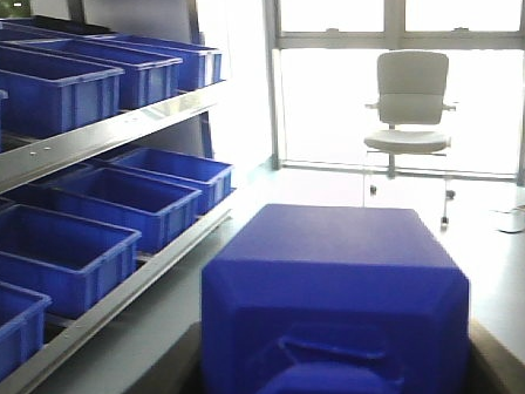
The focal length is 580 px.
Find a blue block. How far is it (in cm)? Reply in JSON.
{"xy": [336, 308], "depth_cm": 8.9}
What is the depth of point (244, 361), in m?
0.089
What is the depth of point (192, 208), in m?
2.430
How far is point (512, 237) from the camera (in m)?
2.900
